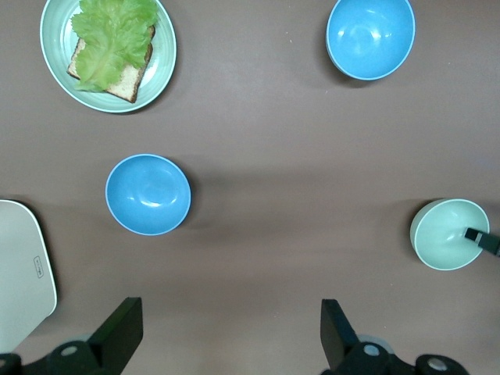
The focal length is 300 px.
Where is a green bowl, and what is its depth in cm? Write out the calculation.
Pixel: (438, 228)
Endpoints: (450, 199), (450, 269)
Apparent size = 269 - 199 = 70 px
Physical size ≈ 13.4 cm
Depth = focal length * physical size / apparent size = 300 * 13.4 / 70 = 57.4 cm
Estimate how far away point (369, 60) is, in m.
0.49
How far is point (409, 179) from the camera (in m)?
0.55
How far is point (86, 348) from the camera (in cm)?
10.6
